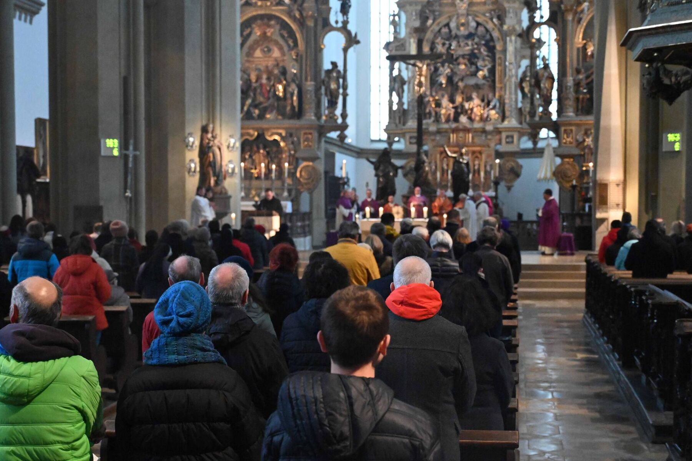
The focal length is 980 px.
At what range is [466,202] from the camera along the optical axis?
1919 cm

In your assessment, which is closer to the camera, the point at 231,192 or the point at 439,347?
the point at 439,347

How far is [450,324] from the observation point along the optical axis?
392 cm

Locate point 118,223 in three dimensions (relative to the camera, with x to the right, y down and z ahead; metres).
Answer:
(-2.32, -0.08, 9.98)

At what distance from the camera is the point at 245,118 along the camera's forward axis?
31.0 meters

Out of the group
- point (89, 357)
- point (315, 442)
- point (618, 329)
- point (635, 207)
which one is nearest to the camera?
point (315, 442)

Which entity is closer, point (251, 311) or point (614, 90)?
point (251, 311)

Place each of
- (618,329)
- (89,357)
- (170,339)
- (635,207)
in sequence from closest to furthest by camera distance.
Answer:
(170,339), (89,357), (618,329), (635,207)

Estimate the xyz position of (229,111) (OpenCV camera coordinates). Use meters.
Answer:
(-2.68, -2.76, 22.55)

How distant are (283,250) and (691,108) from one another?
25.3 feet

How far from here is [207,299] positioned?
372cm

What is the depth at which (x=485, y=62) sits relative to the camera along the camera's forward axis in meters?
37.2

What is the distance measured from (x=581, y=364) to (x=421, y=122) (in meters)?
10.2

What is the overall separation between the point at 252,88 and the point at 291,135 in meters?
2.04

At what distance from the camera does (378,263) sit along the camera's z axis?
31.4 feet

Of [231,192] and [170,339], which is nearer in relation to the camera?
[170,339]

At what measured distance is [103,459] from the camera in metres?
3.91

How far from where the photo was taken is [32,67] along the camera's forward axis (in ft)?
69.2

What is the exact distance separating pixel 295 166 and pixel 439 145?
7501 millimetres

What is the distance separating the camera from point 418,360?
380 centimetres

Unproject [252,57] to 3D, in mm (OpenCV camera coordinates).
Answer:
(-2996, -5531, 31266)

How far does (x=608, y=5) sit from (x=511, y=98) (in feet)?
58.6

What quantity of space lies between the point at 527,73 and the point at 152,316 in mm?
30188
